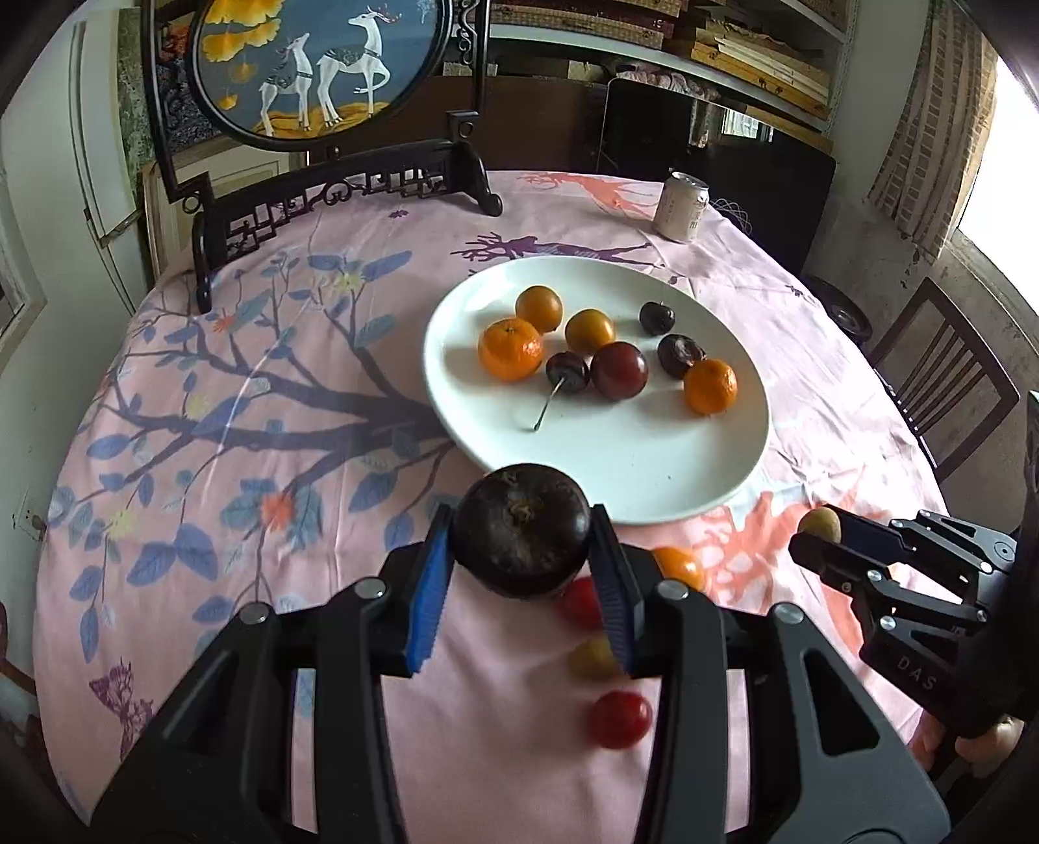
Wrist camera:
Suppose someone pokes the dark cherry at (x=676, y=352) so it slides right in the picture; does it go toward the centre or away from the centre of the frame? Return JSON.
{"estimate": "away from the centre"}
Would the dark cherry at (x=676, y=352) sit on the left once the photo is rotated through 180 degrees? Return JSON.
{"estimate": "yes"}
